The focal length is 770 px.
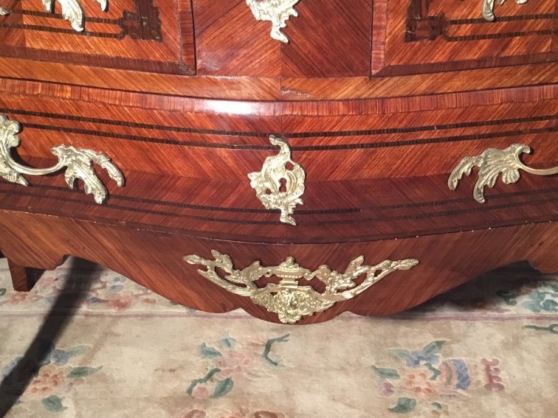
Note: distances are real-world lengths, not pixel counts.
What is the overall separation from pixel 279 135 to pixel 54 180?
0.30 metres

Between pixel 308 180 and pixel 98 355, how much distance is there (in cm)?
73

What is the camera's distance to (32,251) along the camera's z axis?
3.33 feet

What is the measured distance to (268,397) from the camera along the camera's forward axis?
1310mm

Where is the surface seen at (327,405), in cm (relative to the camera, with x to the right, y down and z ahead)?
(8, 33, 129)

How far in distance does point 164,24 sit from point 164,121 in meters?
0.11

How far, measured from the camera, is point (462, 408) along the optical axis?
127 centimetres

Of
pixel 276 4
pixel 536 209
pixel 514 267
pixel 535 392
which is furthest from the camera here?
pixel 514 267

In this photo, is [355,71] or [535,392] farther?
[535,392]

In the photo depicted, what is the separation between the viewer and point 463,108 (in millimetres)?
821

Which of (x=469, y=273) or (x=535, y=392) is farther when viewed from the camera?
(x=535, y=392)

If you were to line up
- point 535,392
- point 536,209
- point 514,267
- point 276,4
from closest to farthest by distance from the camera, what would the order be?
point 276,4, point 536,209, point 535,392, point 514,267

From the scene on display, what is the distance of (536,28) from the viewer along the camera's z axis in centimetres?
79

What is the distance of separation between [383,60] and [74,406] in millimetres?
839

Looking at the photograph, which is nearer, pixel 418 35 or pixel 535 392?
pixel 418 35

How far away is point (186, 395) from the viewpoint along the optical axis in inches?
52.0

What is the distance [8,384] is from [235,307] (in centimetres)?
57

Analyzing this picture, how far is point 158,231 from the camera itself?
36.2 inches

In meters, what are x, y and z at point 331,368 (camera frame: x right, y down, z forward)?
(0.09, 0.29, 1.37)

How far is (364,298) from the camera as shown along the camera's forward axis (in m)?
0.98

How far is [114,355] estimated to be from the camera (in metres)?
1.41

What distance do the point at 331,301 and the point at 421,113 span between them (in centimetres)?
28

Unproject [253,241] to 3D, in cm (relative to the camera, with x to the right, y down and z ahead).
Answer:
(-3, 4, 90)
